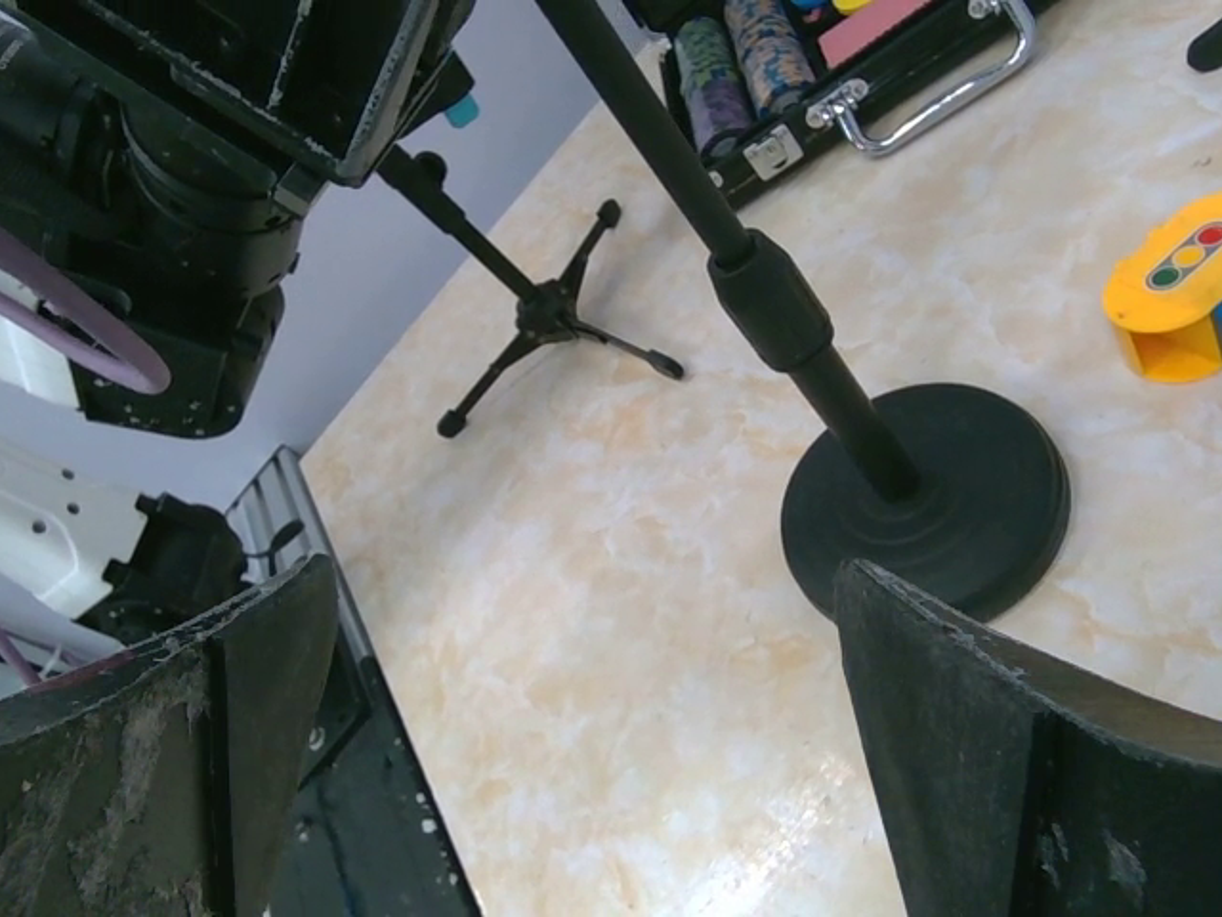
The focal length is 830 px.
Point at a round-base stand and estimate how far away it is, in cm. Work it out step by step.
Position in the image: (963, 539)
Endpoints: (786, 497), (1068, 505)
Apparent size = √((1068 - 786)² + (505 - 497)²) = 282 px
Physical size ≈ 10.8 cm
Distance = focal length · physical size / apparent size = 830 · 10.8 / 282 = 31.8 cm
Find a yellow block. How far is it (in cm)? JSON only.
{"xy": [1194, 258], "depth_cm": 27.7}
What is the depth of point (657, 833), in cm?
33.0
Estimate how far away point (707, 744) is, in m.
0.337
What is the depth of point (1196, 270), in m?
0.274
